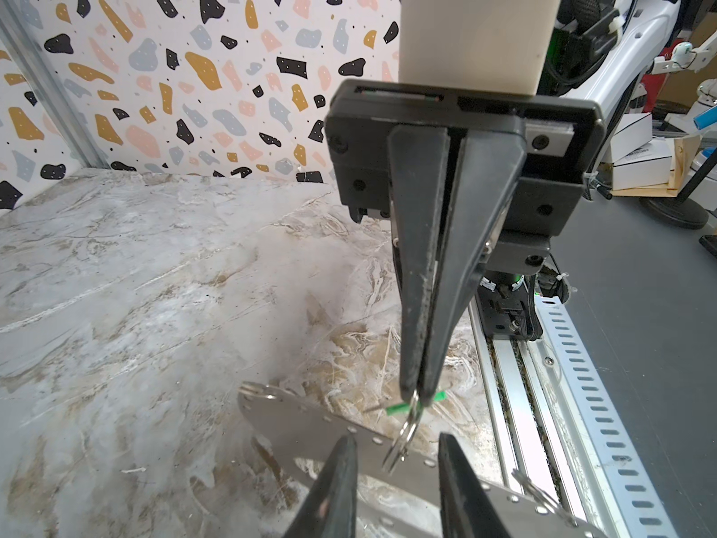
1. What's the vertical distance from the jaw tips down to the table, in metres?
0.186
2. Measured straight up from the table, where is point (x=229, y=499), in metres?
0.000
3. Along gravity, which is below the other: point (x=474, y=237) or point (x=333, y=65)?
point (x=333, y=65)
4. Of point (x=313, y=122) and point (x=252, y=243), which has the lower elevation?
point (x=252, y=243)
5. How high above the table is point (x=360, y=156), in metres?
0.239
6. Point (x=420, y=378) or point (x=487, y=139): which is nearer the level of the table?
point (x=420, y=378)
